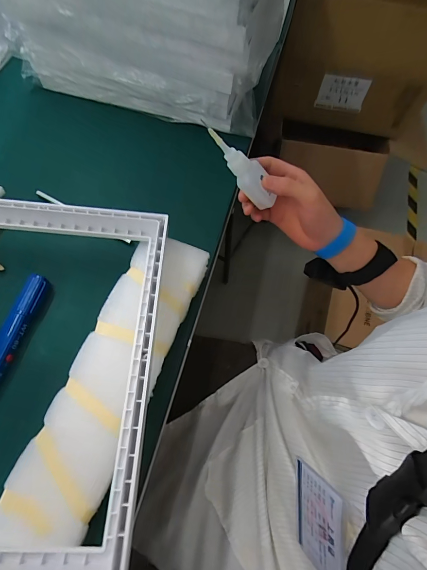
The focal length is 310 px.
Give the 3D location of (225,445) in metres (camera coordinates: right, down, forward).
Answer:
(0.018, 0.246, 0.465)

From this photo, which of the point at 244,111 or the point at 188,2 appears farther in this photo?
the point at 244,111

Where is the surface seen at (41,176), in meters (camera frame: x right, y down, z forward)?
(-0.322, -0.201, 0.582)

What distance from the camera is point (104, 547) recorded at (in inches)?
8.77

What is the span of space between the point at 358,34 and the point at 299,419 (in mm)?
1108

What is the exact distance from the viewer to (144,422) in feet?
0.831

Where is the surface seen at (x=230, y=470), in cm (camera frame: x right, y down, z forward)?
(2.5, 27.2, 44.4)

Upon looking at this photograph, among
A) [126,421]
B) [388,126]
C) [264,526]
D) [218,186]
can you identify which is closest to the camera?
[126,421]

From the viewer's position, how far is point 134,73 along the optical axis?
443 millimetres

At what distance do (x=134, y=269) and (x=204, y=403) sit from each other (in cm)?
28.8

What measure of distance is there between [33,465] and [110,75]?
0.501m

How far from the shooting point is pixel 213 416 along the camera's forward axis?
0.507 m

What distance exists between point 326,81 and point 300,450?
3.470 feet

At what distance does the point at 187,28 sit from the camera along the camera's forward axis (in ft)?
1.186

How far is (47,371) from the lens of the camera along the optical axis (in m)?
0.353

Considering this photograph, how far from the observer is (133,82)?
44.8cm

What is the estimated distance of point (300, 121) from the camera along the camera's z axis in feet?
3.625

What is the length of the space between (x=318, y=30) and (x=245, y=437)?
1.059m

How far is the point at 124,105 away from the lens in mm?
503

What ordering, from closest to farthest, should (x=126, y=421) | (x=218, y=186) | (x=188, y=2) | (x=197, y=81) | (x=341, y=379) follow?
(x=126, y=421)
(x=341, y=379)
(x=188, y=2)
(x=197, y=81)
(x=218, y=186)

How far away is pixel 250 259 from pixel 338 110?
0.570m

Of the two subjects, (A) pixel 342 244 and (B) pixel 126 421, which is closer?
(B) pixel 126 421

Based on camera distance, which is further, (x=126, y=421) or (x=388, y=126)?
(x=388, y=126)
